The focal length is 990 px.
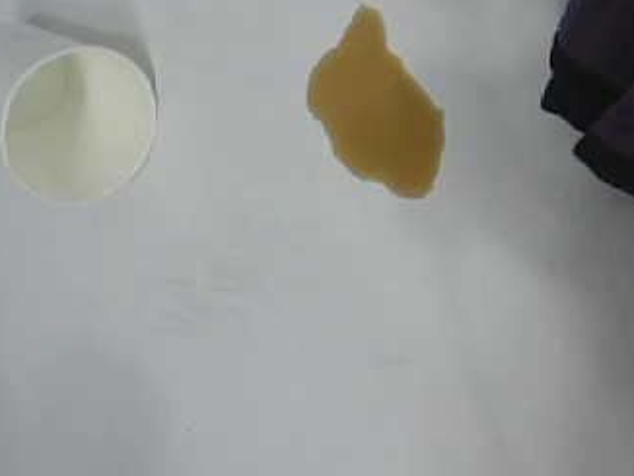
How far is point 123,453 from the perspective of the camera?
1.670ft

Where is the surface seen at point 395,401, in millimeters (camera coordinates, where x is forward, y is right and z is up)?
(373, 30, -62)

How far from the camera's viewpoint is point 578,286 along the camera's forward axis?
0.312m

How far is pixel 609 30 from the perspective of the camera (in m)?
0.262

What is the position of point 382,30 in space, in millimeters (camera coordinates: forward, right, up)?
(361, 24, 74)

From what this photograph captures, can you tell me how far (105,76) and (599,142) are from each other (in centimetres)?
27.5

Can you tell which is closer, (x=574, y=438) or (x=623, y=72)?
(x=623, y=72)

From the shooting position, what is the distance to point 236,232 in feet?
1.413

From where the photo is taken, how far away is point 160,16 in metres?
0.453

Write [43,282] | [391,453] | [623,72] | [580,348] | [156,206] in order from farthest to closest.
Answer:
[43,282]
[156,206]
[391,453]
[580,348]
[623,72]

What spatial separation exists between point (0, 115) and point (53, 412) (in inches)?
7.75

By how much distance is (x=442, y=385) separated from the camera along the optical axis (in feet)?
1.167

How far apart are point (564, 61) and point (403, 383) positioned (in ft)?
0.477

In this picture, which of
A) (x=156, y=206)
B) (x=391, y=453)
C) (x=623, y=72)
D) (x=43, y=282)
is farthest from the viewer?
(x=43, y=282)

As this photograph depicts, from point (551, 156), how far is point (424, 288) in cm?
7.1

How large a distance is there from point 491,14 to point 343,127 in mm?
76

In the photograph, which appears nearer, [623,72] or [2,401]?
[623,72]

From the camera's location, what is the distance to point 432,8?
0.344 metres

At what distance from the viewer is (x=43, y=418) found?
56.2 centimetres

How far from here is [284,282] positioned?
412mm

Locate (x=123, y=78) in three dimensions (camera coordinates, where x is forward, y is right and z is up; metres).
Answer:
(0.469, -0.086, 0.071)

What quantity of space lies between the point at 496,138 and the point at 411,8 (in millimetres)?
57

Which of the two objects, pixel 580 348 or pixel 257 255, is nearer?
pixel 580 348
